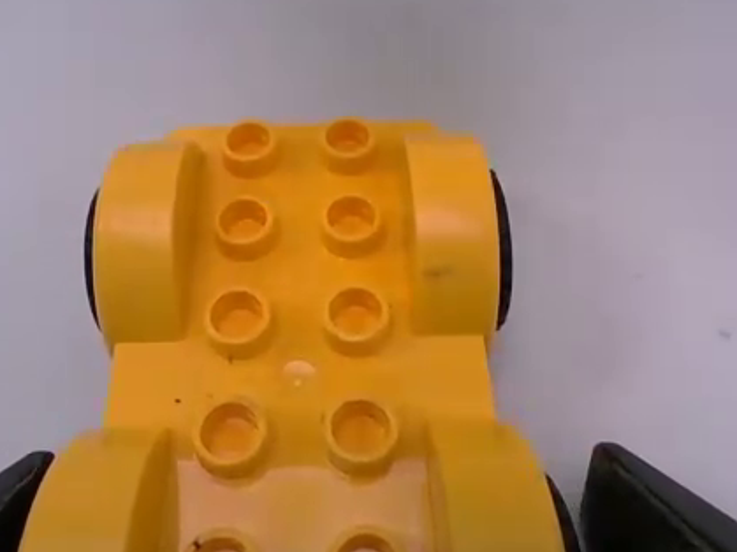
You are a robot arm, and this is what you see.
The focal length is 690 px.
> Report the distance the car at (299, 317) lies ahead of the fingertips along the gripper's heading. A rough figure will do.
Estimated 1 cm.
